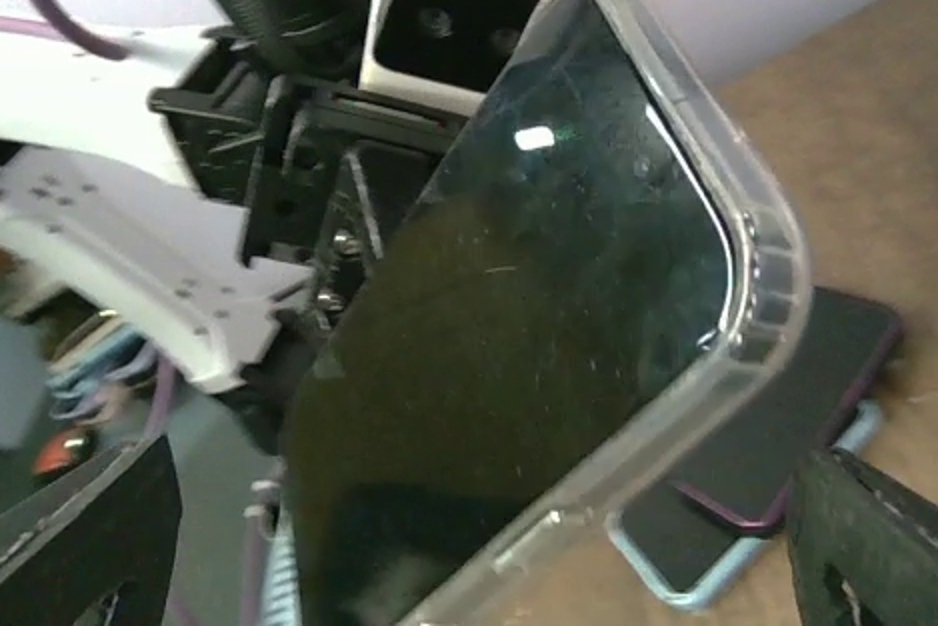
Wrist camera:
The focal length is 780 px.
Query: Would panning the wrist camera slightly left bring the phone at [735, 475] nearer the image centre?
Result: No
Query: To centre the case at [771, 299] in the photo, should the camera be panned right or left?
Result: Right
